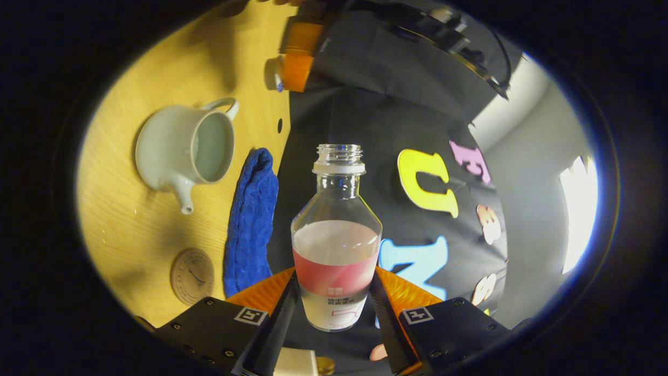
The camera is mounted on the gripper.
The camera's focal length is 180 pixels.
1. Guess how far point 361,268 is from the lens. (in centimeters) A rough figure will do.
9
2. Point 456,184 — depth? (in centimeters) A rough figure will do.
63
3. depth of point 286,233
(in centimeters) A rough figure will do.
44
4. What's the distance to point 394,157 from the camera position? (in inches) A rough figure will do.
24
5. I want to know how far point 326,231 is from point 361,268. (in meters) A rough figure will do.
0.03
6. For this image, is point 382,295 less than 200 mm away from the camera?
yes
